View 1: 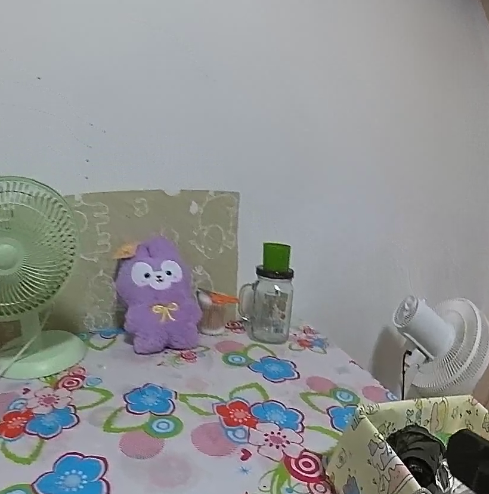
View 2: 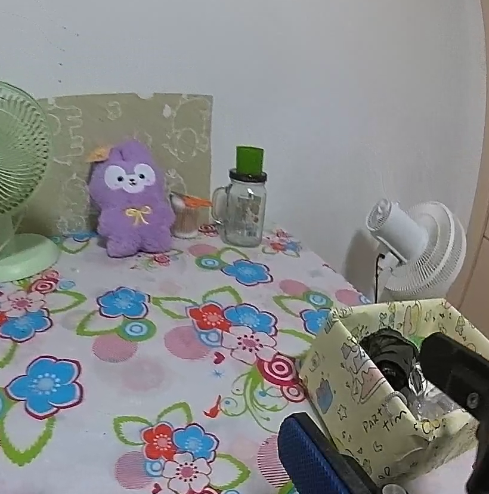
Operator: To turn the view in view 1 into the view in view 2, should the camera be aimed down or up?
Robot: Down.
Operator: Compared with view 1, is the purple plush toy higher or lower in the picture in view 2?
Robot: Higher.
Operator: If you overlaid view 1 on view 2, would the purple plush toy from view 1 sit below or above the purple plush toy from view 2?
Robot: Below.
